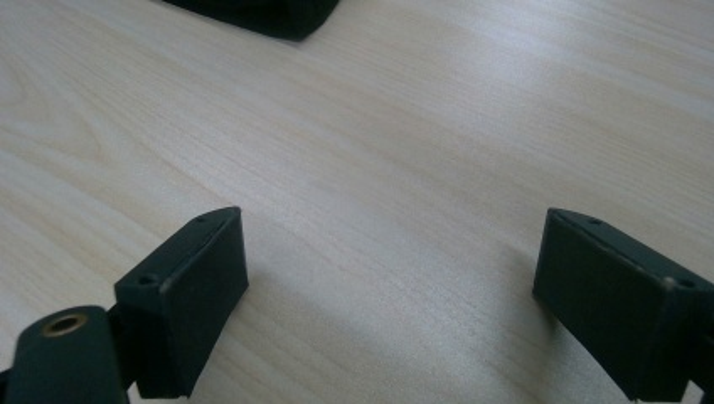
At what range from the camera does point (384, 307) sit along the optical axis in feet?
0.331

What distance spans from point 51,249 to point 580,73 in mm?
196

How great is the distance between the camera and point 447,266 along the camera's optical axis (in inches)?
4.22

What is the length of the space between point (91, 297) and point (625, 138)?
0.593ft

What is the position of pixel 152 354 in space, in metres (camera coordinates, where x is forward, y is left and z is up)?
(0.061, 0.034, -0.025)

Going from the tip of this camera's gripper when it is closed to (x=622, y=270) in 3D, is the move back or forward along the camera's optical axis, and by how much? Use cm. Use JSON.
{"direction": "back", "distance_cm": 4.8}

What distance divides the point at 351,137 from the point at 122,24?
0.116 metres

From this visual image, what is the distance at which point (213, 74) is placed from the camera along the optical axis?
14.2 cm

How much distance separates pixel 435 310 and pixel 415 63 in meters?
0.098

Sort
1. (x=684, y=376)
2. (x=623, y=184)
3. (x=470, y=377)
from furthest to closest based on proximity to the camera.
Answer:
(x=623, y=184) > (x=470, y=377) > (x=684, y=376)

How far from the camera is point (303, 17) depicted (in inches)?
5.84

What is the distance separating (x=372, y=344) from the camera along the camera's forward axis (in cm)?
9.6

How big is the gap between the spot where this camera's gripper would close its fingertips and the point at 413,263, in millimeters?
15

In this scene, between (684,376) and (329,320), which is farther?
(329,320)

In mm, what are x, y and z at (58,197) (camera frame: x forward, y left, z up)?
(115, 95, 1)

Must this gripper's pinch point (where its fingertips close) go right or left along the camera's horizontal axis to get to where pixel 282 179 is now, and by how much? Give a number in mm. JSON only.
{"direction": "left", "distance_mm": 33}

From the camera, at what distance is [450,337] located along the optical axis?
0.097 m

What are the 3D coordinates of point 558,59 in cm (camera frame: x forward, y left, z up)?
(15.0, -8.3, 5.9)

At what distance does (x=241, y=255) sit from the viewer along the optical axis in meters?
0.085

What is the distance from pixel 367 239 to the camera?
0.362 ft

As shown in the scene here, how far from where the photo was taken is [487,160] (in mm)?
125

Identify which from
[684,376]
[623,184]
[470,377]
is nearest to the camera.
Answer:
[684,376]

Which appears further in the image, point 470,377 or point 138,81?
point 138,81

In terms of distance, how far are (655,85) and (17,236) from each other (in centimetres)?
23.1

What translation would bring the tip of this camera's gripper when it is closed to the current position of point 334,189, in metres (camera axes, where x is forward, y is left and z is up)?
(0.006, 0.016, 0.010)

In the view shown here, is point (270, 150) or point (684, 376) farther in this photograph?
point (270, 150)

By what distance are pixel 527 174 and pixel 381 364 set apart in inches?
3.08
